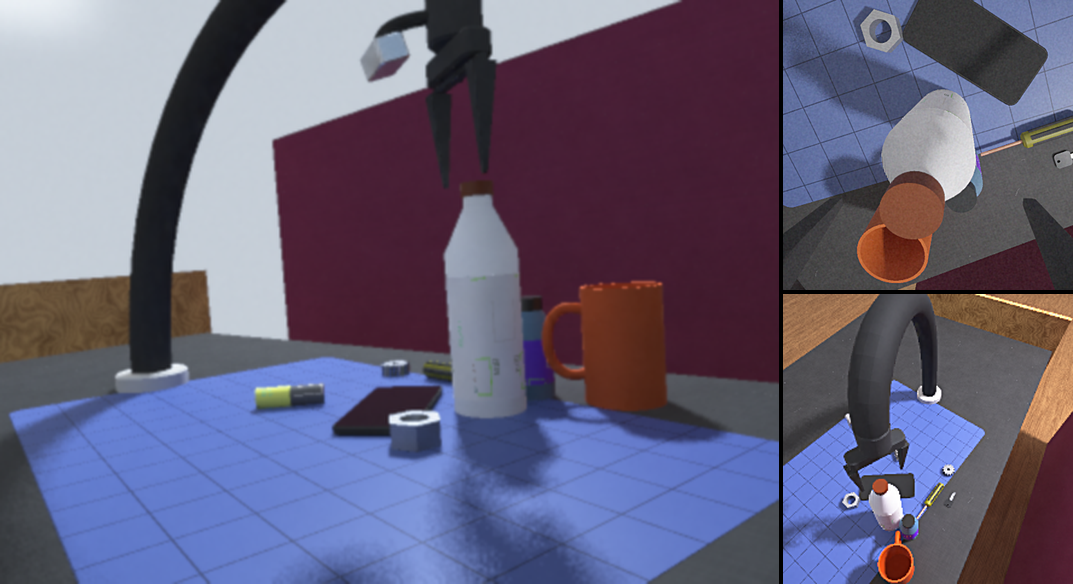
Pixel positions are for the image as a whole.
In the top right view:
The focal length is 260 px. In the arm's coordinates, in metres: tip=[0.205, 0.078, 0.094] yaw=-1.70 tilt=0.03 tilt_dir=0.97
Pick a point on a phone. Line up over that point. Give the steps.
Phone: at (973, 42)
Where the gripper would land: (932, 198)
Gap right in the image ≈ 0.025 m
Gap up in the image ≈ 0.079 m
Image right, in the arm's axes = (cos(yaw), sin(yaw)) = (cos(-1.70), sin(-1.70)) = (-0.129, -0.992)
Image up, in the arm's axes = (-sin(yaw), cos(yaw)) = (0.992, -0.129)
Move = gap right × image right + gap up × image up = 0.025 × (-0.129, -0.992) + 0.079 × (0.992, -0.129) = (0.075, -0.035) m
Goal = tip + move = (0.205, 0.078) + (0.075, -0.035) = (0.280, 0.043) m
Distance to move = √(0.075² + (-0.035)²) = 0.083 m
Already lined up (within 0.02 m)? 0.083 ≥ 0.02, so no
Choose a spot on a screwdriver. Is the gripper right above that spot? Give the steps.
Screwdriver: at (1047, 132)
Where the gripper would land: (932, 198)
Gap right in the image ≈ 0.113 m
Gap up in the image ≈ -0.022 m, ignoring height (the point only appears above the landing spot because of the viewpoint)
Image right, in the arm's axes = (cos(yaw), sin(yaw)) = (cos(-1.70), sin(-1.70)) = (-0.129, -0.992)
Image up, in the arm's axes = (-sin(yaw), cos(yaw)) = (0.992, -0.129)
Move = gap right × image right + gap up × image up = 0.113 × (-0.129, -0.992) + (-0.022) × (0.992, -0.129) = (-0.036, -0.109) m
Goal = tip + move = (0.205, 0.078) + (-0.036, -0.109) = (0.169, -0.031) m
Distance to move = √((-0.036)² + (-0.109)²) = 0.115 m
Lined up (within 0.02 m)? 0.115 ≥ 0.02, so no
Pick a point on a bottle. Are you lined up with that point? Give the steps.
Bottle: at (926, 153)
Where the gripper would land: (932, 198)
Gap right in the image ≈ -0.007 m
Gap up in the image ≈ 0.010 m
Image right, in the arm's axes = (cos(yaw), sin(yaw)) = (cos(-1.70), sin(-1.70)) = (-0.129, -0.992)
Image up, in the arm's axes = (-sin(yaw), cos(yaw)) = (0.992, -0.129)
Move = gap right × image right + gap up × image up = -0.007 × (-0.129, -0.992) + 0.010 × (0.992, -0.129) = (0.011, 0.006) m
Goal = tip + move = (0.205, 0.078) + (0.011, 0.006) = (0.216, 0.084) m
Distance to move = √(0.011² + 0.006²) = 0.013 m
Lined up (within 0.02 m)? 0.013 < 0.02, so yes
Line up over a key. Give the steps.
Key: at (1067, 157)
Where the gripper would land: (932, 198)
Gap right in the image ≈ 0.148 m
Gap up in the image ≈ -0.058 m, ignoring height (the point only appears above the landing spot because of the viewpoint)
Image right, in the arm's axes = (cos(yaw), sin(yaw)) = (cos(-1.70), sin(-1.70)) = (-0.129, -0.992)
Image up, in the arm's axes = (-sin(yaw), cos(yaw)) = (0.992, -0.129)
Move = gap right × image right + gap up × image up = 0.148 × (-0.129, -0.992) + (-0.058) × (0.992, -0.129) = (-0.077, -0.139) m
Goal = tip + move = (0.205, 0.078) + (-0.077, -0.139) = (0.128, -0.061) m
Distance to move = √((-0.077)² + (-0.139)²) = 0.159 m
Already lined up (within 0.02 m)? 0.159 ≥ 0.02, so no
